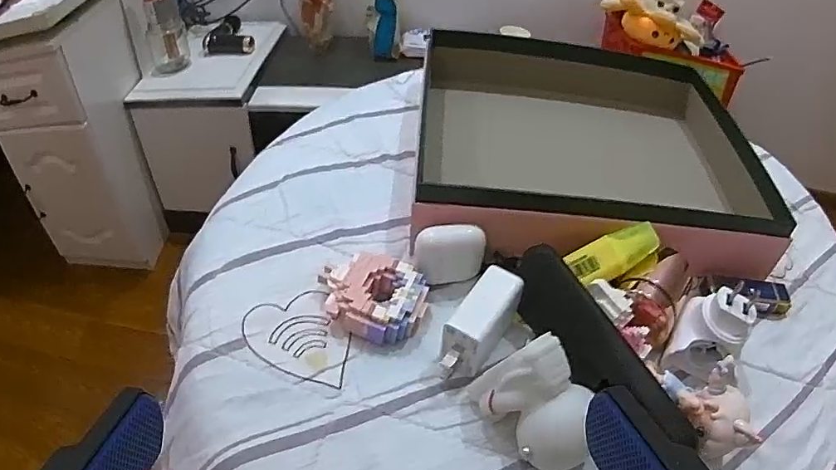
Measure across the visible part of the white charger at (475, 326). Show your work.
True size ≈ 6.8 cm
Endpoints: (443, 376), (511, 272)
Size in the image = √((511 − 443)² + (376 − 272)²) = 124 px
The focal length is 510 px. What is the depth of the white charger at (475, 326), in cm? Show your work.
Distance from the camera = focal length × true size / size in the image = 510 × 6.8 / 124 = 28.0 cm
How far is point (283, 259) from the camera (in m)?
0.331
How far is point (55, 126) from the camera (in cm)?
92.3
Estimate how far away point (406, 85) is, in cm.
49.0
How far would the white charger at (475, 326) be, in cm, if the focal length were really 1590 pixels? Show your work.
Distance from the camera = focal length × true size / size in the image = 1590 × 6.8 / 124 = 87.2 cm
